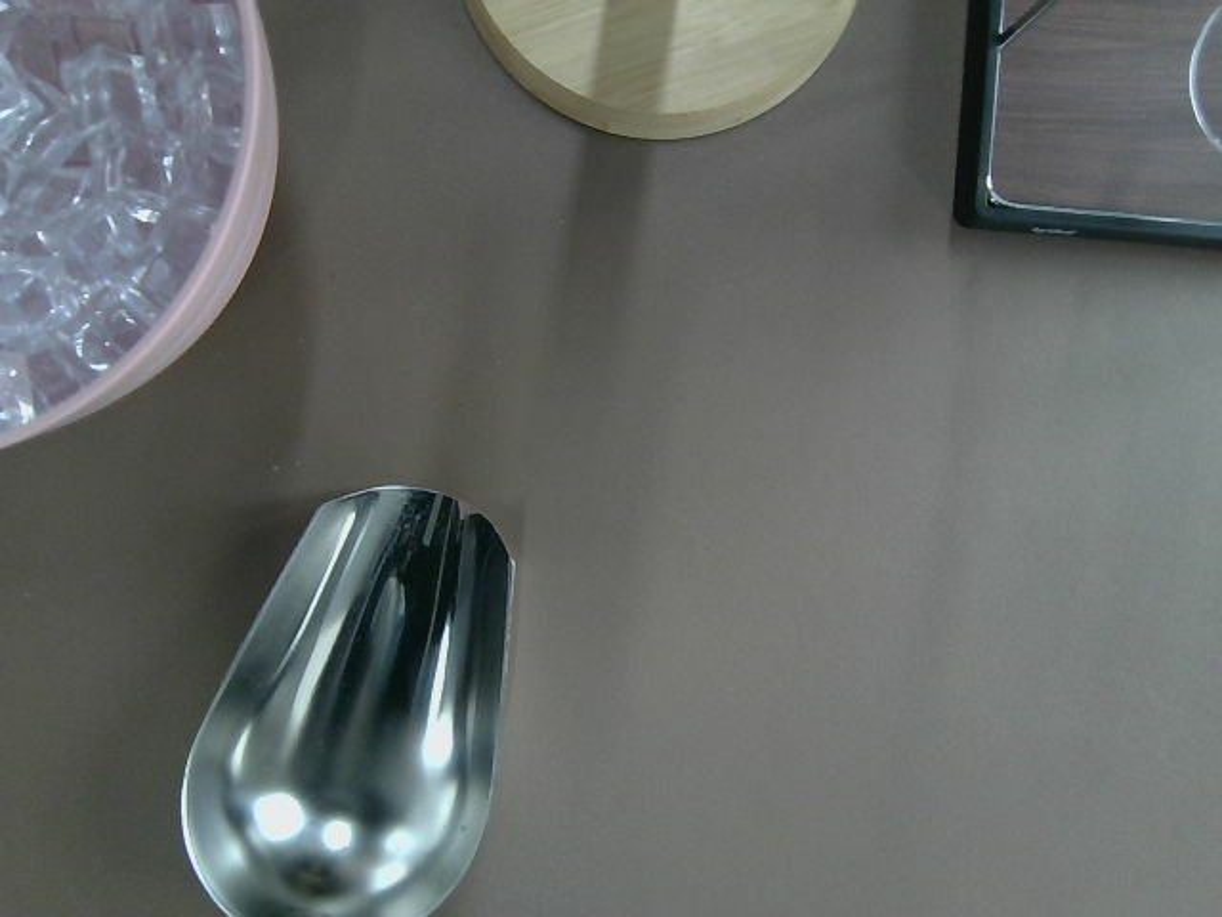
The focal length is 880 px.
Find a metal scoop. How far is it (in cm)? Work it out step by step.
Position in the image: (337, 784)
Opposite edges: (220, 689), (497, 724)
Size in pixels = sqrt((497 - 220)^2 + (724 - 689)^2) = 279 px
Actual size: about 9.1 cm
Depth = focal length * actual size / size in pixels = 880 * 9.1 / 279 = 28.7 cm
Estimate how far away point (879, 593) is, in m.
0.328
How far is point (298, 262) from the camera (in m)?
0.317
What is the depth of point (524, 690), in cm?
32.5
